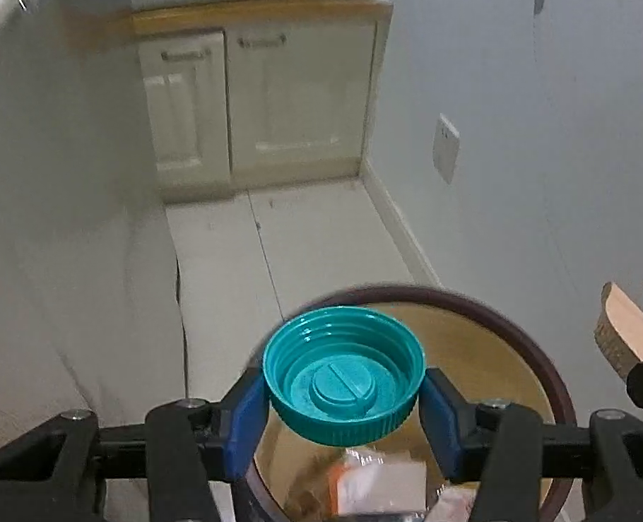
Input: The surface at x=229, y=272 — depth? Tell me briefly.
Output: The camera sees the surface at x=229, y=272 at a depth of 115.6 centimetres.
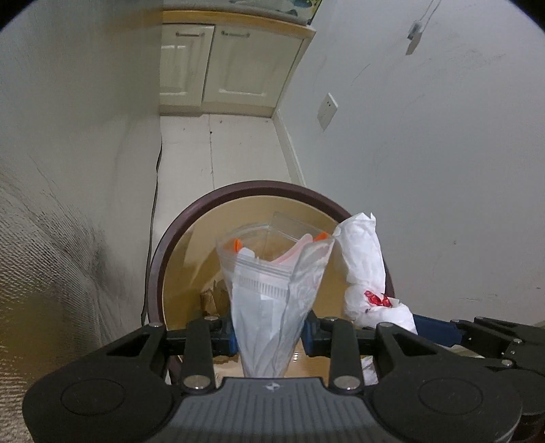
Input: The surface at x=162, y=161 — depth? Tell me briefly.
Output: The camera sees the surface at x=162, y=161 at a depth of 85.0 centimetres.
